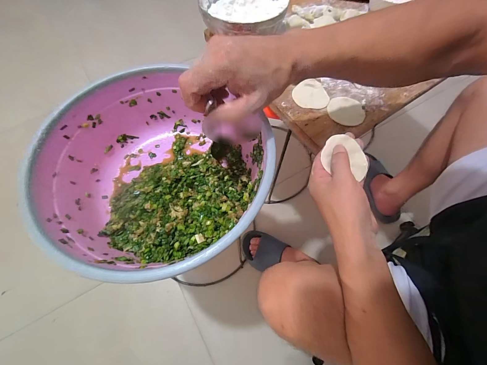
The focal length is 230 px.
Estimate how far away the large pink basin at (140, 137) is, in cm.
31.8
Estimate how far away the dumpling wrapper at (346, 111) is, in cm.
40.3
